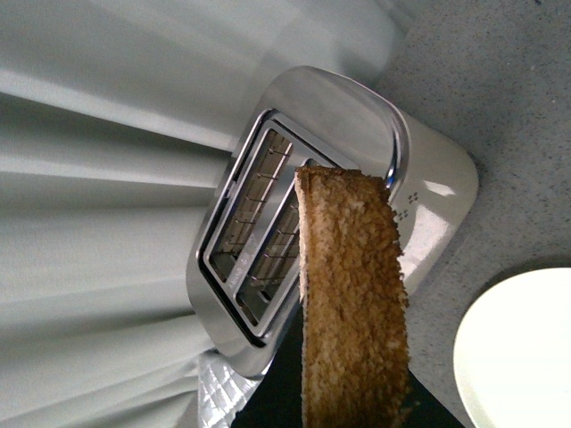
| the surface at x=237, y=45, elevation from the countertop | 6.5 inches |
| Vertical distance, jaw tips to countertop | 11.9 inches |
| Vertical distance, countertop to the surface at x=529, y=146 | 0.0 inches |
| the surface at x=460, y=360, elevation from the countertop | 0.7 inches |
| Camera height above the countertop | 14.9 inches |
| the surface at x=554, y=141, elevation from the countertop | 0.0 inches |
